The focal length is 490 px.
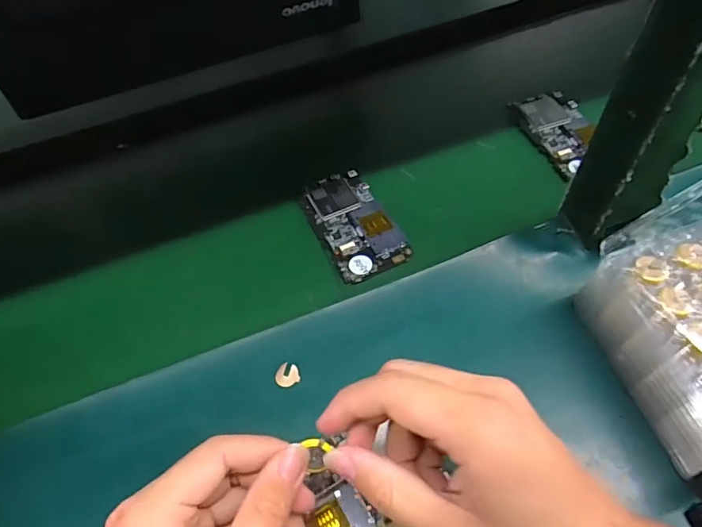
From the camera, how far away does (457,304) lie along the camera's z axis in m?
0.398

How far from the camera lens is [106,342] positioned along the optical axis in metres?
0.401

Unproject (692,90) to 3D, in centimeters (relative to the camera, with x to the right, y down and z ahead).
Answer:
(19.7, -9.9, 28.4)

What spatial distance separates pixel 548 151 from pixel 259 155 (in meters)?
0.381

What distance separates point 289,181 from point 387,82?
198 millimetres

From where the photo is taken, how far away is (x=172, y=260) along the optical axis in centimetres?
44.2

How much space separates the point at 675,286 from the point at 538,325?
10.0cm

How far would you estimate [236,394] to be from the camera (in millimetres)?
363

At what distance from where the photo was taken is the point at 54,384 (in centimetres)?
37.9

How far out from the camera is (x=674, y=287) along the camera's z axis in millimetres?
304

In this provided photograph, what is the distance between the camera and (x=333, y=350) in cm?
37.2

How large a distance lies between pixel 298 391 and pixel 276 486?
0.133m

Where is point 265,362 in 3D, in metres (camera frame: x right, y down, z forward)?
(-0.065, 0.075, 0.369)

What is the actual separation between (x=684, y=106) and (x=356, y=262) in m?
0.253

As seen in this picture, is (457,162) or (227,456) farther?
(457,162)

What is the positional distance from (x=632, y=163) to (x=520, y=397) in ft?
0.659

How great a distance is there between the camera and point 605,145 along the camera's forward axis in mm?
341

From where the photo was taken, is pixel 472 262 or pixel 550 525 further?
pixel 472 262

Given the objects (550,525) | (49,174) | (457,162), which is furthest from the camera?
(49,174)

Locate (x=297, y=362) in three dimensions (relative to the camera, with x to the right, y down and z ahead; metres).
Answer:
(-0.041, 0.075, 0.369)

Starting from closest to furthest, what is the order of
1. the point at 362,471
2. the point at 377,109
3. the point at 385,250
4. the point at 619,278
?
the point at 362,471 < the point at 619,278 < the point at 385,250 < the point at 377,109

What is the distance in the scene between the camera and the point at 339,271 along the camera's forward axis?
0.425 metres

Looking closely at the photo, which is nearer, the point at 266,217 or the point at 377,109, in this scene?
the point at 266,217
